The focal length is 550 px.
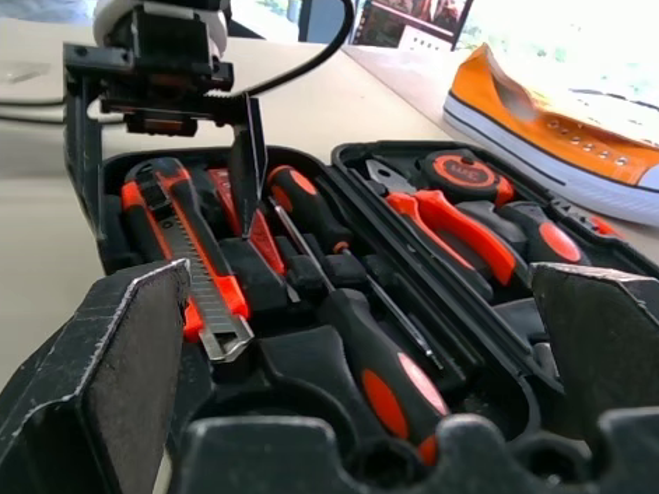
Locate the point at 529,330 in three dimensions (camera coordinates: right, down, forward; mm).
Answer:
(89, 37, 247)

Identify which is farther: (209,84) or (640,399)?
(209,84)

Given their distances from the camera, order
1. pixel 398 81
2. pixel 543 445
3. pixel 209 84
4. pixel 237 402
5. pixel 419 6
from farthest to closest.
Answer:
pixel 419 6 > pixel 398 81 > pixel 209 84 > pixel 237 402 > pixel 543 445

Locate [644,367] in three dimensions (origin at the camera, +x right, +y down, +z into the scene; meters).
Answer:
(0.039, 0.015, 0.069)

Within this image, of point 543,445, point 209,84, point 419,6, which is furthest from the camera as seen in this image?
point 419,6

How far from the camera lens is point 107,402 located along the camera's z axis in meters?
0.061

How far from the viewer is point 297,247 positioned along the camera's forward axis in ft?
0.912

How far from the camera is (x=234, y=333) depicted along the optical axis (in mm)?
206

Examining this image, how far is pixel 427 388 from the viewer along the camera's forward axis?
20.8 cm

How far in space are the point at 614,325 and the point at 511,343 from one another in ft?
0.531

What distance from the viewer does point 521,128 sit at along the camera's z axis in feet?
1.569

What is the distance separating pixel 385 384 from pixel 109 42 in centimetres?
20.0

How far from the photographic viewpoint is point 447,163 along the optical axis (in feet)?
1.258

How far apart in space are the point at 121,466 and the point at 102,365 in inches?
0.48

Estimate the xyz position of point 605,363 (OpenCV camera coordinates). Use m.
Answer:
(0.039, 0.016, 0.077)

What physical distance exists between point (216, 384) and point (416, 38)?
980 mm

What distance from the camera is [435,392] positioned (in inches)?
8.26

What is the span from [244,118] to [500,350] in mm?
166

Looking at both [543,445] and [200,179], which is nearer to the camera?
[543,445]

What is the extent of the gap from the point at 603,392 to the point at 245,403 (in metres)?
0.146

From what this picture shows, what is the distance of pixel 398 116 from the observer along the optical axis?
56.2 cm

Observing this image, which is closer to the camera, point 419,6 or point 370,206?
point 370,206

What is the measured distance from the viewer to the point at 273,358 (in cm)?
20.9
